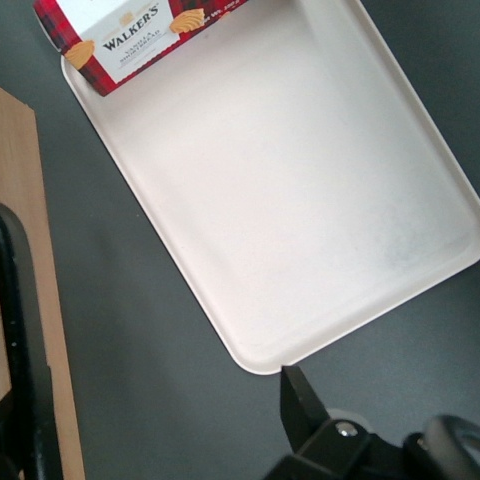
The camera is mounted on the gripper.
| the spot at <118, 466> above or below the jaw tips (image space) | Below |
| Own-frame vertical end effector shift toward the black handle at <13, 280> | Up |
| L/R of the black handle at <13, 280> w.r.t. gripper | Left |
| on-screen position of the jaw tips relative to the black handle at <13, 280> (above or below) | Below |
